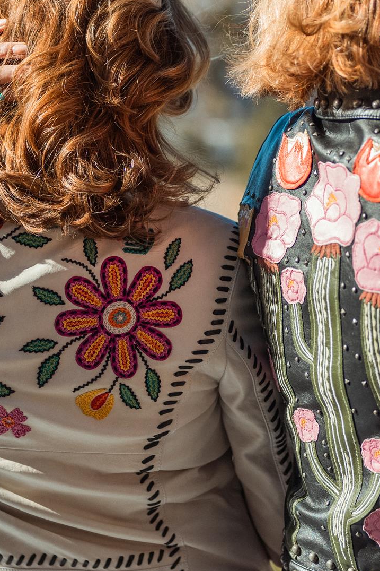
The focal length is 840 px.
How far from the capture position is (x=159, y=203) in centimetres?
97

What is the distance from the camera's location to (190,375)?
0.99 m

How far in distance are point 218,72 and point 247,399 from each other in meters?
14.8

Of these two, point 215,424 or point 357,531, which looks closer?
point 357,531

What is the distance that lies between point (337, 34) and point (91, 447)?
54 centimetres

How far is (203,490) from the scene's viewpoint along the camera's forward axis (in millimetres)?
1073

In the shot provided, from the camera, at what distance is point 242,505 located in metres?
1.13

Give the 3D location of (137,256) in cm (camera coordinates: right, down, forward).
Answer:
(-6, -3, 95)

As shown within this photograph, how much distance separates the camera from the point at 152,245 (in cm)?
96

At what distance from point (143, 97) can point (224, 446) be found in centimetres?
45

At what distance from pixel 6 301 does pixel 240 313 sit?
27 centimetres

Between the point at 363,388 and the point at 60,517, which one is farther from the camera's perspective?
the point at 60,517

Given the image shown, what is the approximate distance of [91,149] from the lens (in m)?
0.93

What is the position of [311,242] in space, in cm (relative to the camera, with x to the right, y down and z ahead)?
(13, -4, 86)

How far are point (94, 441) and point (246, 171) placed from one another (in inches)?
499

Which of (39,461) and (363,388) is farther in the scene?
(39,461)

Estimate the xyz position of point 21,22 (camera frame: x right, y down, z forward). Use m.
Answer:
(-0.19, -0.30, 0.96)

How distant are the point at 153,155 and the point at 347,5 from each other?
29 cm

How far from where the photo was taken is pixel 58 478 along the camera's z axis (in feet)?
3.30

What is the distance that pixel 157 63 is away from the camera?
959 millimetres

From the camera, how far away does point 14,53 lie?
94 cm
